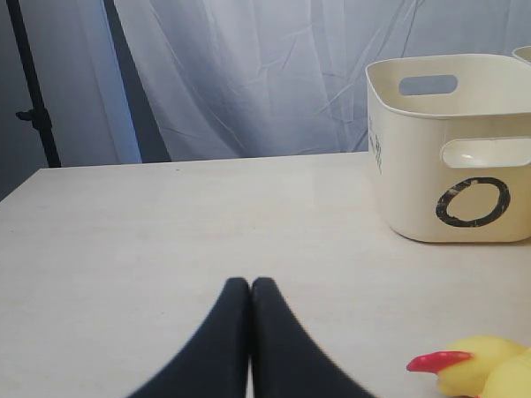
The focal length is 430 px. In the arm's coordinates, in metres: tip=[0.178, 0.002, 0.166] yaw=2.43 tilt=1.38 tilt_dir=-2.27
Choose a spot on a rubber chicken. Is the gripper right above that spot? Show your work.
Rubber chicken: at (484, 368)
Spot straight below the gripper: below the picture
Offset right in the picture: about 0.132 m
Offset up in the picture: about 0.085 m
Picture right, in the arm's axes = (cos(yaw), sin(yaw)) = (cos(2.43), sin(2.43)) = (-0.757, 0.653)
Picture up, in the arm's axes = (-sin(yaw), cos(yaw)) = (-0.653, -0.757)
Move = offset right * picture right + offset up * picture up = 0.132 * (-0.757, 0.653) + 0.085 * (-0.653, -0.757) = (-0.155, 0.022) m
Target = tip + move = (0.178, 0.002) + (-0.155, 0.022) = (0.023, 0.024) m
Length of the move = sqrt((-0.155)^2 + 0.022^2) = 0.157 m
Lined up (within 0.02 m)? 0.157 >= 0.02, so no
